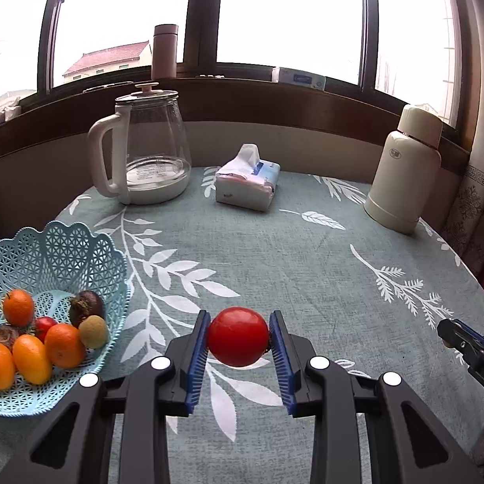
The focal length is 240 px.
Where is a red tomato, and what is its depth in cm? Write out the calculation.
Position in the image: (239, 332)
Edge pixels: (208, 335), (268, 338)
Size in pixels = √((268 - 208)² + (338 - 335)²) = 60 px
Physical size ≈ 2.8 cm
Depth = focal length · physical size / size in pixels = 240 · 2.8 / 60 = 11.2 cm
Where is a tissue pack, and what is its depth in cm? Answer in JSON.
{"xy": [245, 181], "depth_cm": 37.4}
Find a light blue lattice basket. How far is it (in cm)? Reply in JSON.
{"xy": [54, 263], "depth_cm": 22.4}
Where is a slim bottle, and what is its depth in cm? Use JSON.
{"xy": [409, 162], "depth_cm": 32.7}
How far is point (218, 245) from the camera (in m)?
0.310
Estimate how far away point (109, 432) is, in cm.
5.6
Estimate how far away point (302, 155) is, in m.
0.598
